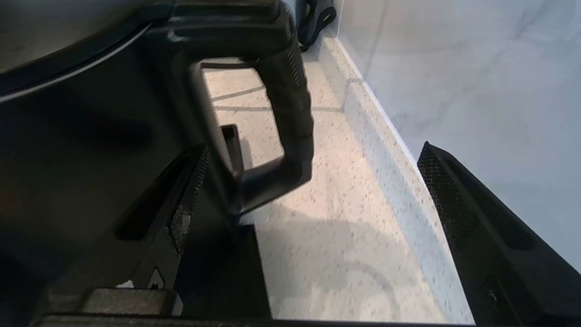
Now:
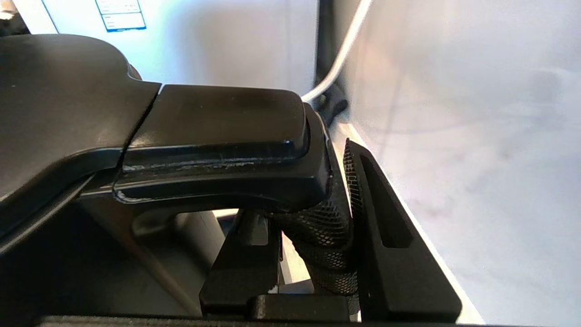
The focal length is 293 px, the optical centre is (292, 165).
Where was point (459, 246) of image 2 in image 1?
hidden
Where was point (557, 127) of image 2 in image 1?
out of view
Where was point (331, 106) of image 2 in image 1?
[316, 16]
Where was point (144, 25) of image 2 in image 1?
out of view
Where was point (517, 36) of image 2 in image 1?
out of view
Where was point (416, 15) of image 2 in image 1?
out of view
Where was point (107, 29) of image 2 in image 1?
out of view
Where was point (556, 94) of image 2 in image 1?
out of view
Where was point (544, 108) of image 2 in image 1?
out of view
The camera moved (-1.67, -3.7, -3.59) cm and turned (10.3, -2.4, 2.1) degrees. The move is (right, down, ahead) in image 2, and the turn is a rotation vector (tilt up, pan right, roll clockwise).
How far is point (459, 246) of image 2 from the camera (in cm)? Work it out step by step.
Match in image 1: hidden, so can't triangulate
Estimated depth ≈ 24.5 cm
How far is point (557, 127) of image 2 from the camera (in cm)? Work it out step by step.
Match in image 1: out of view, so can't triangulate
Estimated depth ≈ 15.4 cm
